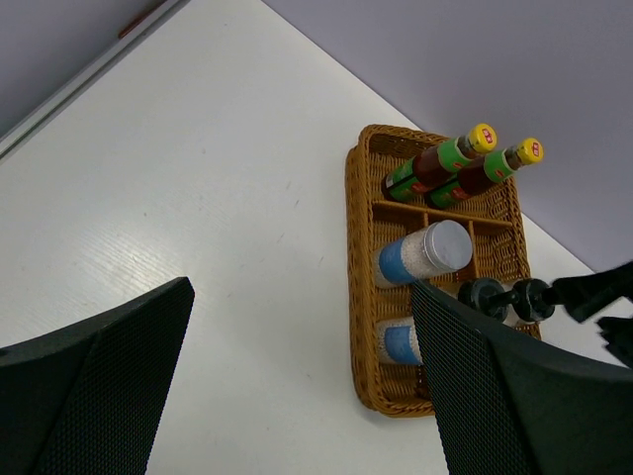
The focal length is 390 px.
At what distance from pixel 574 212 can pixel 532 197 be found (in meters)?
0.07

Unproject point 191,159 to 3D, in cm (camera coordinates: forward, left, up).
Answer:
(50.5, 16.2, 10.5)

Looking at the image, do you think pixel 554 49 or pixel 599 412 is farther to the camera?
pixel 554 49

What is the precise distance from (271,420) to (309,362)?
8.1 centimetres

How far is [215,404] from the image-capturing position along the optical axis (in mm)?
439

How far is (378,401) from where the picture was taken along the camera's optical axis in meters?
0.45

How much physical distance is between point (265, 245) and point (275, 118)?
0.20 metres

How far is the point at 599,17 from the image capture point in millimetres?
442

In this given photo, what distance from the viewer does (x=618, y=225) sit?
0.66 m

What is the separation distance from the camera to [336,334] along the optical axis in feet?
1.70

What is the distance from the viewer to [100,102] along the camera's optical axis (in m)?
0.48

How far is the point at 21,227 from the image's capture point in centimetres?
41.4

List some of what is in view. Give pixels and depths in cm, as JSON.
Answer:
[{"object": "basket", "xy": [353, 247], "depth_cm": 53.6}]

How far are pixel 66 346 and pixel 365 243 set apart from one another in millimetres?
443

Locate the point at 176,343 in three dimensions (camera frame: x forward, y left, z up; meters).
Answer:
(0.135, 0.048, -0.036)

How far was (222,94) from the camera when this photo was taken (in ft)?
1.80

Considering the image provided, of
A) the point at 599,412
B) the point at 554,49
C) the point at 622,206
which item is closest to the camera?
the point at 599,412

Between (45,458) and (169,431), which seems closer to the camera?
(45,458)
